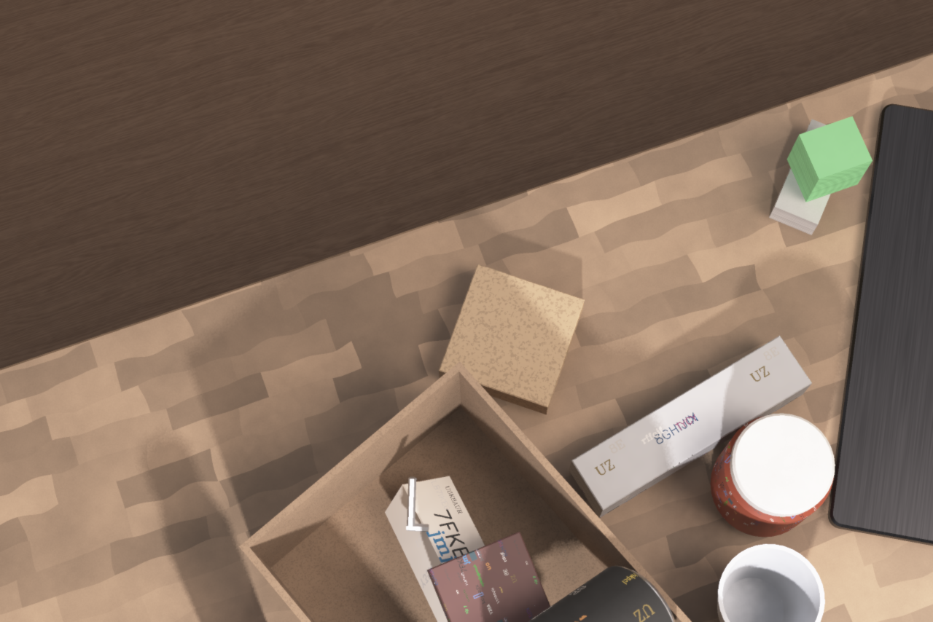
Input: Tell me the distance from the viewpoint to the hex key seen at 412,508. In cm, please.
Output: 119 cm
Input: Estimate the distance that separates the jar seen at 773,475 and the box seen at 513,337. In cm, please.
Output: 23 cm
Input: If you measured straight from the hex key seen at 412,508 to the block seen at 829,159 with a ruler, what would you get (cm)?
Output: 41 cm
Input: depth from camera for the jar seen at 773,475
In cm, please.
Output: 117 cm
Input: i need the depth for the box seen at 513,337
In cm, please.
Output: 127 cm
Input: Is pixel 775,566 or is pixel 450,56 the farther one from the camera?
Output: pixel 450,56
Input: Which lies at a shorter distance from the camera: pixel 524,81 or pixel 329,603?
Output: pixel 329,603
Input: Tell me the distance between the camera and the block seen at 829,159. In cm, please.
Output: 125 cm
